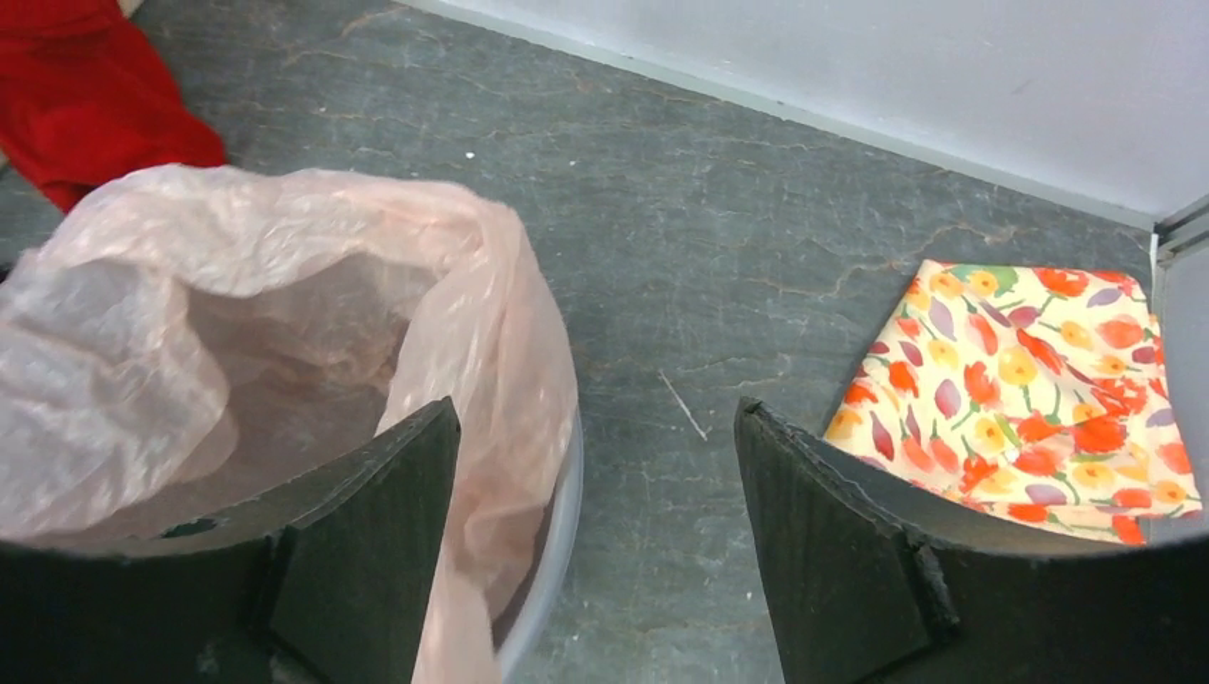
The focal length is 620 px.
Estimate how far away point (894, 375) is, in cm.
48.3
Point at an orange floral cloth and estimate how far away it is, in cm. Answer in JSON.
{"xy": [1005, 406], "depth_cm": 47.6}
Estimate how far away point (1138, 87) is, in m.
0.488
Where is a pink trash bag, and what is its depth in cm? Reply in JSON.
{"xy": [245, 312], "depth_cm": 25.0}
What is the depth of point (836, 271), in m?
0.552
